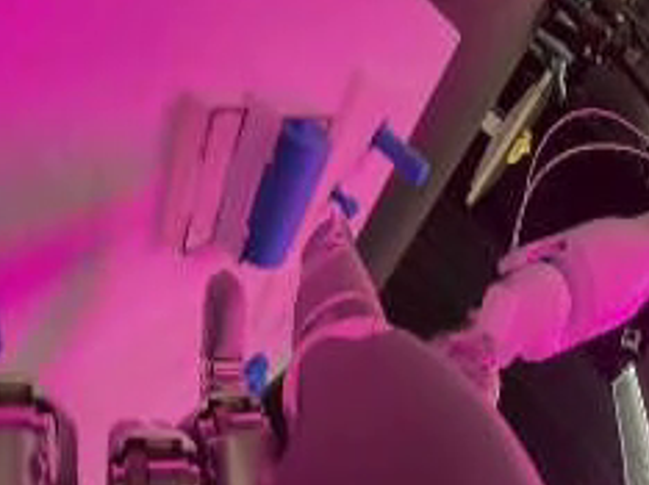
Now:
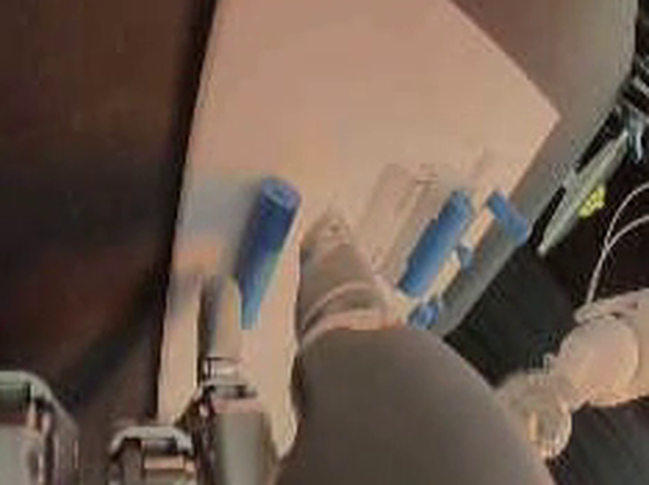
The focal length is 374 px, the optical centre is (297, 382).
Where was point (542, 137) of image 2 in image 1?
[443, 62]
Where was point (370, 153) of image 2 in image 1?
[143, 90]
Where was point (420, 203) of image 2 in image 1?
[245, 146]
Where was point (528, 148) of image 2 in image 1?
[424, 74]
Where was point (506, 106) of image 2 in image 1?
[376, 14]
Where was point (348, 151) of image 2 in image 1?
[98, 93]
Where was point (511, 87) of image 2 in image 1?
out of view
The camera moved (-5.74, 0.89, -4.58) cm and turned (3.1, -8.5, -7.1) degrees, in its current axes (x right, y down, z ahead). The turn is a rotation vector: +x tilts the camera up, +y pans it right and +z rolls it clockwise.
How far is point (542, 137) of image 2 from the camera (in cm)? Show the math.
Match in image 1: (443, 62)
Lens distortion: too large to triangulate
Depth: about 30.2 cm
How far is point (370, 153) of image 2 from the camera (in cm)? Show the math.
Match in image 1: (143, 90)
Lens distortion: too large to triangulate
Depth: about 15.5 cm
